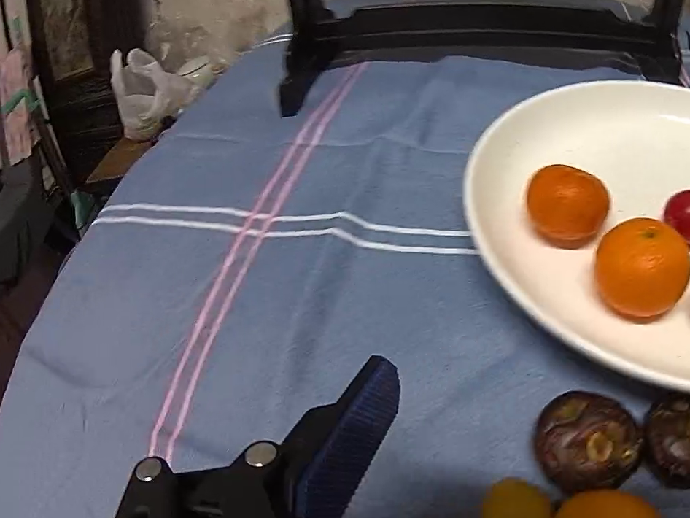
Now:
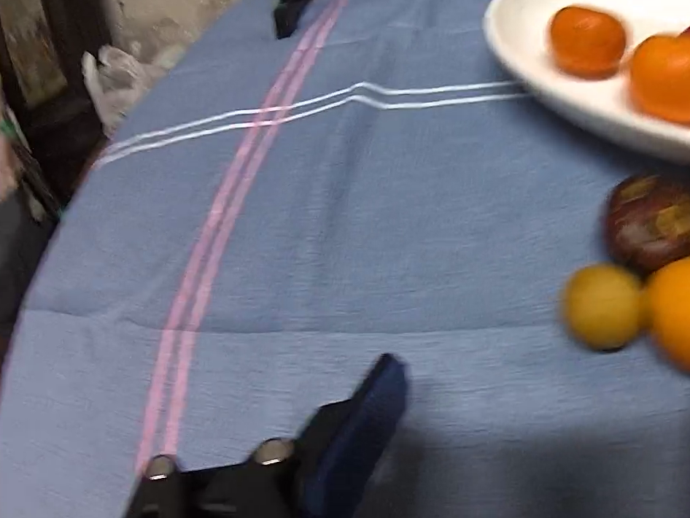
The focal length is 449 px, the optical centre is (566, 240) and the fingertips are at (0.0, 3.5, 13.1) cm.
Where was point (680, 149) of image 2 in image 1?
[626, 368]
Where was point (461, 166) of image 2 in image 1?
[422, 336]
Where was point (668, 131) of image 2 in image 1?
[617, 347]
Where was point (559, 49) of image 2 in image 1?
[534, 217]
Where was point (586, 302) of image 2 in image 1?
[501, 516]
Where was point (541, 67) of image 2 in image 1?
[516, 226]
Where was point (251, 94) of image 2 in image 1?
[243, 191]
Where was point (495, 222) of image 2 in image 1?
[443, 406]
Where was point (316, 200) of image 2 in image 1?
[288, 348]
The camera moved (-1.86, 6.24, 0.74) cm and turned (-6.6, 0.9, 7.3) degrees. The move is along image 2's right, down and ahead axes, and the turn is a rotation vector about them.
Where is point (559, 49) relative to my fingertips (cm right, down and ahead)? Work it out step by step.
Same point in image 1: (534, 217)
Lens distortion: too large to triangulate
Depth ≈ 21.5 cm
Right of the camera ≈ -0.4 cm
Down from the camera ≈ -9.8 cm
From the fingertips = (right, down, depth) - fingertips = (-0.4, -9.8, 21.5) - (0.0, 3.5, 13.1) = (-0.4, -13.3, 8.4) cm
Would the fingertips close on that exact spot? no
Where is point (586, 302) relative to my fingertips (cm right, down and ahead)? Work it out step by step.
Same point in image 1: (501, 516)
Lens distortion: too large to triangulate
Depth ≈ 13.1 cm
Right of the camera = (x - centre x) · depth / focal length = (586 - 566) · 13.1 / 449 = 0.6 cm
Down from the camera = (y - centre y) · depth / focal length = (302 - 240) · 13.1 / 449 = 1.8 cm
From the fingertips = (right, down, depth) - fingertips = (0.6, 1.8, 13.1) - (0.0, 3.5, 13.1) = (0.6, -1.7, 0.0) cm
Would the fingertips close on that exact spot? maybe
